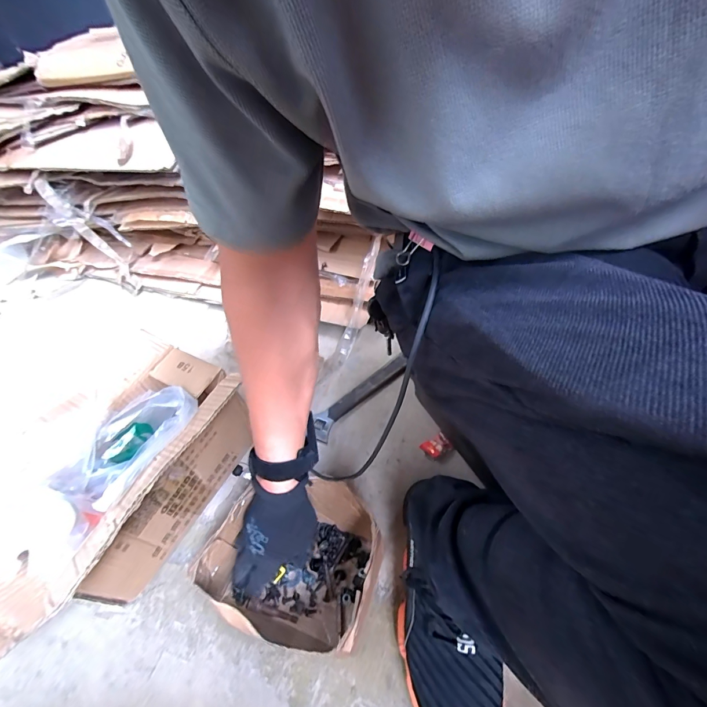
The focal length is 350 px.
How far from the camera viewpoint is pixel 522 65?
14.1 cm

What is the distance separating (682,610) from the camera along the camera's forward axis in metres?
0.118

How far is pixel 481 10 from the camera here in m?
0.126

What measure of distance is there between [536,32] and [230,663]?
60.6 cm

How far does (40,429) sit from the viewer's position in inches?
28.63

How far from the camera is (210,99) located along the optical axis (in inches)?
6.89

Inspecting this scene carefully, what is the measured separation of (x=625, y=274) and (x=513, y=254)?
0.245ft

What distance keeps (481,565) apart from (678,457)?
0.162m

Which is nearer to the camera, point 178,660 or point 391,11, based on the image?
point 391,11

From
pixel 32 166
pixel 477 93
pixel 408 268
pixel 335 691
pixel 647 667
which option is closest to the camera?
pixel 647 667

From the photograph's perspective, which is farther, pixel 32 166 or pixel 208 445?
pixel 32 166

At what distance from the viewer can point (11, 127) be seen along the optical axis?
34.25 inches

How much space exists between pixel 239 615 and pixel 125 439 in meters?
0.257

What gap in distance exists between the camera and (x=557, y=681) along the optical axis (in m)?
0.161

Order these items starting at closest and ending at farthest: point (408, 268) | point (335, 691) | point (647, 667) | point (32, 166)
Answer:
1. point (647, 667)
2. point (408, 268)
3. point (335, 691)
4. point (32, 166)

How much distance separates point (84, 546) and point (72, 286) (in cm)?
92.9

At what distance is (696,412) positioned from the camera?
0.393 ft

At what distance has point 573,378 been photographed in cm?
14.9

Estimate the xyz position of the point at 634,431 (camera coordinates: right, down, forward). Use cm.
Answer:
(10.1, 2.8, 12.6)

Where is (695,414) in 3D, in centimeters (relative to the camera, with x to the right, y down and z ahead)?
(11.6, 2.1, 11.9)

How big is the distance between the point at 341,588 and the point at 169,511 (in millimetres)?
244

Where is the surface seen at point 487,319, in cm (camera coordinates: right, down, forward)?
(8.1, -2.1, 21.2)

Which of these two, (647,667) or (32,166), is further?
(32,166)
